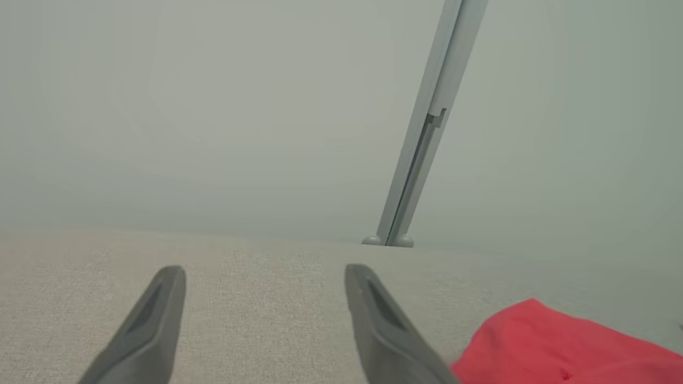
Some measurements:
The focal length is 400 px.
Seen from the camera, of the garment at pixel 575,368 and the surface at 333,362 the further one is the surface at 333,362.
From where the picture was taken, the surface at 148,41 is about 0.60 m away.
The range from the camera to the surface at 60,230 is 0.40 m.
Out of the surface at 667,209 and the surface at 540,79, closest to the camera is the surface at 540,79.
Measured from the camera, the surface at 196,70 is 0.63 m away.
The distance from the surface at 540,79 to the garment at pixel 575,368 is 0.67 m.
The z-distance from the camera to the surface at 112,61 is 0.59 m.
